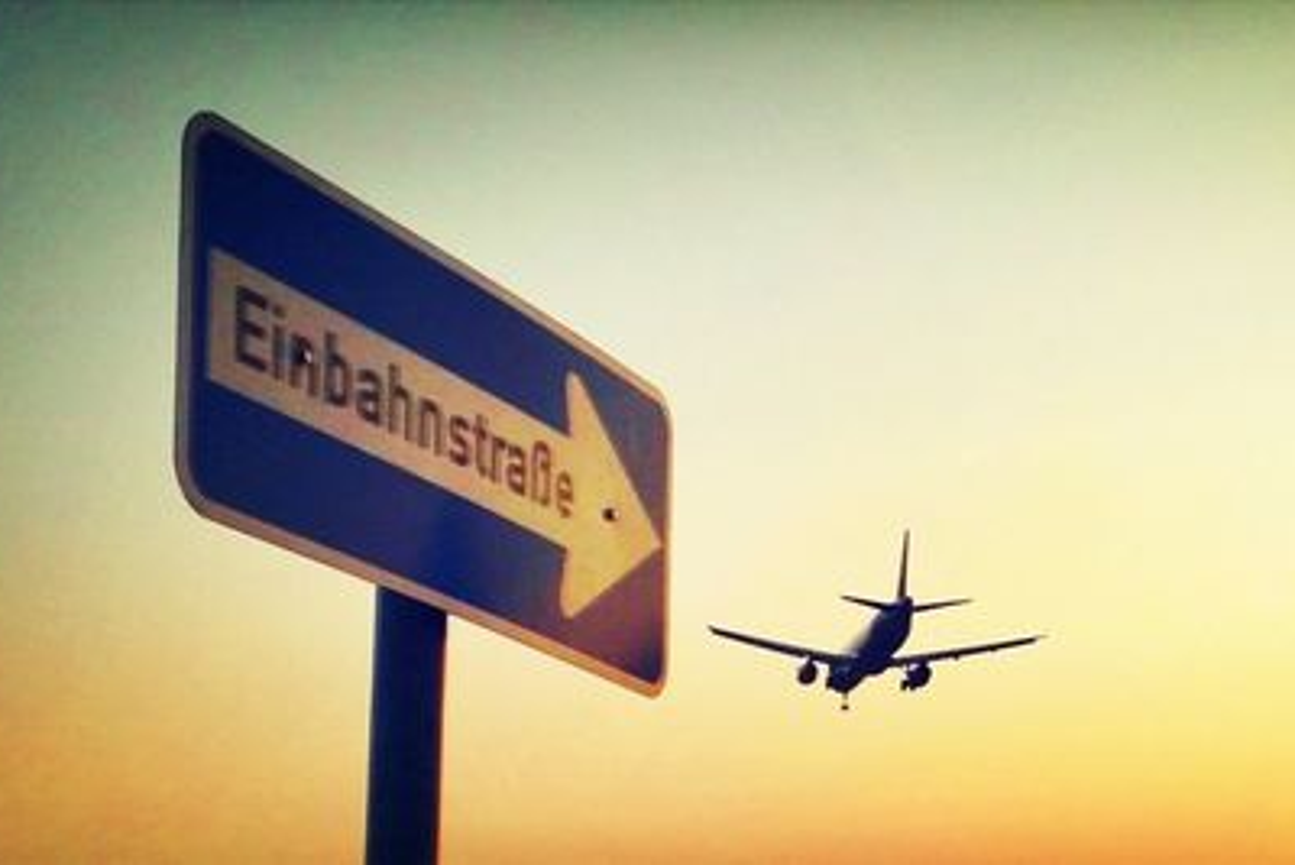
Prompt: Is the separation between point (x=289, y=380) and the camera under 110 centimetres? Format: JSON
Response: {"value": false}

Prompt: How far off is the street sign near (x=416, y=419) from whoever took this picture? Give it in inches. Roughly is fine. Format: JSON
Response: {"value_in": 88}

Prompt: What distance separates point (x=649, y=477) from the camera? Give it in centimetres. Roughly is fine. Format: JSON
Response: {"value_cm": 255}

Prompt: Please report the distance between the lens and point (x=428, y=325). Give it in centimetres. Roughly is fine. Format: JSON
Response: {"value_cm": 227}

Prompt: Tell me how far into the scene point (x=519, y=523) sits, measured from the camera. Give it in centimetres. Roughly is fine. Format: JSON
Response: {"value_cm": 235}

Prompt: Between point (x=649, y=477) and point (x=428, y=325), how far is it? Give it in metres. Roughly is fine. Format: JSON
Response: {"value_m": 0.36}

